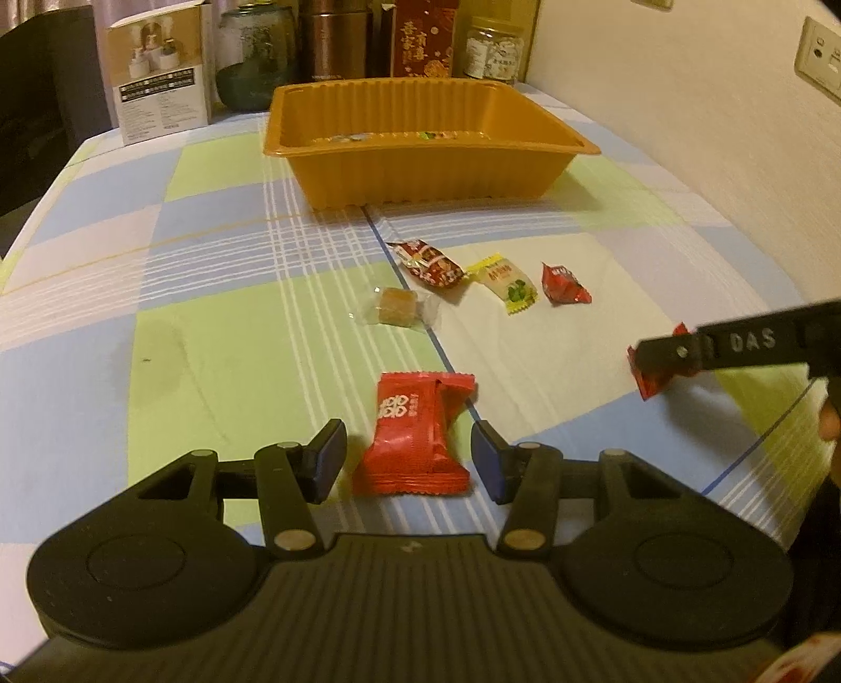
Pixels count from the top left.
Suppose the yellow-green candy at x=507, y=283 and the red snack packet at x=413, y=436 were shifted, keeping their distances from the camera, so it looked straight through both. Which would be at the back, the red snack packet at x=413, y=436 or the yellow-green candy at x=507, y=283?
the yellow-green candy

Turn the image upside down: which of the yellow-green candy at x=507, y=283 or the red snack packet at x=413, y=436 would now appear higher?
the red snack packet

